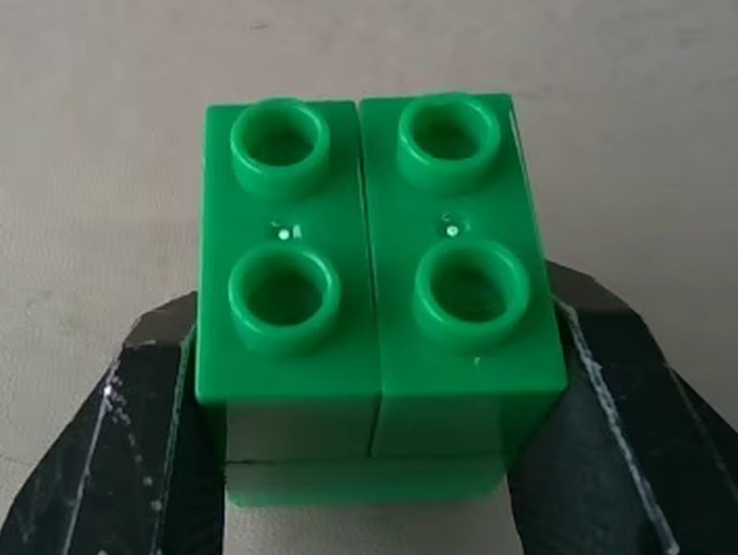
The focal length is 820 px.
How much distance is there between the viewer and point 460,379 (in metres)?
0.073

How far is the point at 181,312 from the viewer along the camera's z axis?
0.277 ft

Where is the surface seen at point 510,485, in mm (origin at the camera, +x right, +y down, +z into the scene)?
(15, 22, 92)

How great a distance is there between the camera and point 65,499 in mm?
62

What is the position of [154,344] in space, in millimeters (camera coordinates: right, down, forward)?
(-20, 6, 76)

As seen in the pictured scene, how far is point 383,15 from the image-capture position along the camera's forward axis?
0.143m

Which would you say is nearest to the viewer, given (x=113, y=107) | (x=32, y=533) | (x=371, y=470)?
(x=32, y=533)

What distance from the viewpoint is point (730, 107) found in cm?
13.7

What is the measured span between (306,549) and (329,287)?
0.118ft

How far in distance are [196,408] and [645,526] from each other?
0.125 feet

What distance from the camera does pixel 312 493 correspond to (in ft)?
0.298

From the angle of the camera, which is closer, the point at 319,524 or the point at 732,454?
the point at 732,454

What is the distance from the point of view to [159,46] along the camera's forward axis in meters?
0.136

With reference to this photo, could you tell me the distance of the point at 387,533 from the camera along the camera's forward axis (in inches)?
3.67

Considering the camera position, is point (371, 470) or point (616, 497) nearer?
point (616, 497)

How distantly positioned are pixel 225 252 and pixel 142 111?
0.062m

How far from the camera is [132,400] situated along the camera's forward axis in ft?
0.225

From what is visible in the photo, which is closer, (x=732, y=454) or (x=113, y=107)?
(x=732, y=454)

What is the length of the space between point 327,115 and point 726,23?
0.312 feet

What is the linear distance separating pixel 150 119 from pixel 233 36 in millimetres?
22

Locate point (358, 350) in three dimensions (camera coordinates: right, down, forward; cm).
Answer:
(-0.1, 0.6, 7.3)

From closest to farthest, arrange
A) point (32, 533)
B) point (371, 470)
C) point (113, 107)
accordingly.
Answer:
point (32, 533)
point (371, 470)
point (113, 107)
